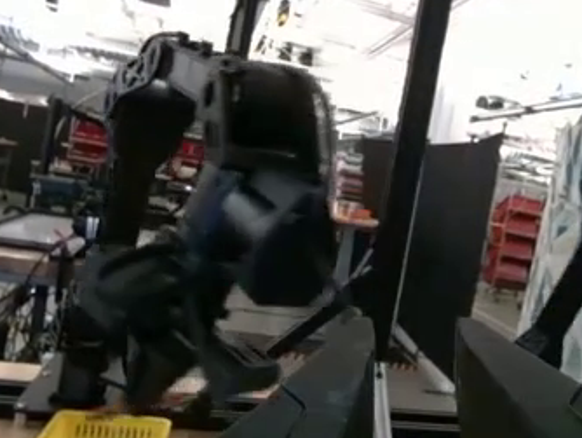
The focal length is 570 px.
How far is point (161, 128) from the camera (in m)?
0.59
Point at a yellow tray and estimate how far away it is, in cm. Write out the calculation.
Position in the image: (79, 433)
Edges: (43, 432), (168, 435)
Span in the image = √((168 - 43)² + (435 - 432)²) = 125 px
Actual span ≈ 11.8 cm
Depth = focal length · actual span / span in the image = 570 · 11.8 / 125 = 53.8 cm
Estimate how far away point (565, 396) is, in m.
0.07
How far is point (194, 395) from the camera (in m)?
0.73
